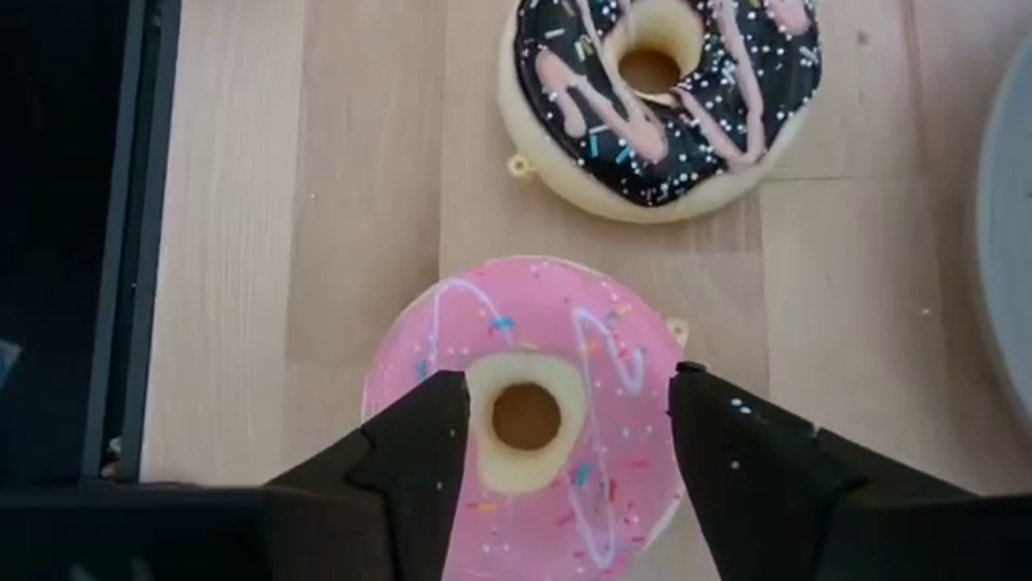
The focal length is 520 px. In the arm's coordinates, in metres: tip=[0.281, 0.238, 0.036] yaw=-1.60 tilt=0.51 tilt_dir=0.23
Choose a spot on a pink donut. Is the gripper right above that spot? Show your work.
Pink donut: at (549, 410)
Spot straight below the gripper: (570, 379)
Gap right in the image ≈ -0.006 m
Gap up in the image ≈ -0.007 m
Image right, in the arm's axes = (cos(yaw), sin(yaw)) = (cos(-1.60), sin(-1.60)) = (-0.029, -1.000)
Image up, in the arm's axes = (-sin(yaw), cos(yaw)) = (1.000, -0.029)
Move = gap right * image right + gap up * image up = -0.006 * (-0.029, -1.000) + (-0.007) * (1.000, -0.029) = (-0.007, 0.006) m
Target = tip + move = (0.281, 0.238) + (-0.007, 0.006) = (0.274, 0.244) m
Length of the move = sqrt((-0.007)^2 + 0.006^2) = 0.009 m
Lined up (within 0.02 m)? 0.009 < 0.02, so yes
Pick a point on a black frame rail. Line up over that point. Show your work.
Black frame rail: at (131, 242)
Spot straight below the gripper: (570, 379)
Gap right in the image ≈ -0.141 m
Gap up in the image ≈ 0.041 m
Image right, in the arm's axes = (cos(yaw), sin(yaw)) = (cos(-1.60), sin(-1.60)) = (-0.029, -1.000)
Image up, in the arm's axes = (-sin(yaw), cos(yaw)) = (1.000, -0.029)
Move = gap right * image right + gap up * image up = -0.141 * (-0.029, -1.000) + 0.041 * (1.000, -0.029) = (0.045, 0.140) m
Target = tip + move = (0.281, 0.238) + (0.045, 0.140) = (0.326, 0.378) m
Length of the move = sqrt(0.045^2 + 0.140^2) = 0.147 m
Lined up before moving (within 0.02 m)? 0.147 >= 0.02, so no
